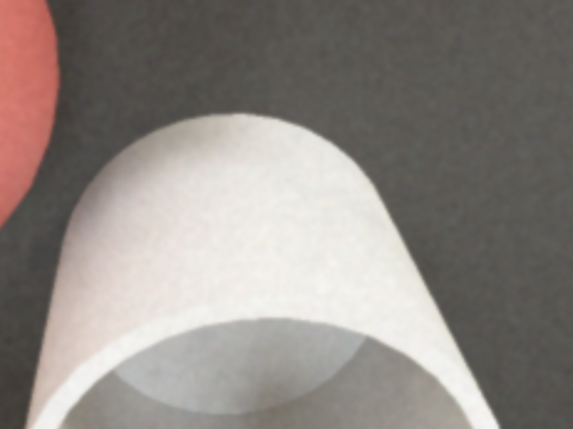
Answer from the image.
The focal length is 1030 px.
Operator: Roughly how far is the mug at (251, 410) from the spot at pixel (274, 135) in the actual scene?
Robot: ~6.8cm
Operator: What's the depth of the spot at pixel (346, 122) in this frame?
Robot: Roughly 21.4cm.
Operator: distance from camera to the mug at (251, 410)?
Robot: The camera is 23.3cm from the mug at (251, 410).
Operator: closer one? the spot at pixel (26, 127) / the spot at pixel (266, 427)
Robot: Closer: the spot at pixel (26, 127)
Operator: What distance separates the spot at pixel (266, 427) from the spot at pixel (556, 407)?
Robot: Somewhere around 6.9cm.
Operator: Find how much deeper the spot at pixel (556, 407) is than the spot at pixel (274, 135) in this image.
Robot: My estimate is 4.5cm.
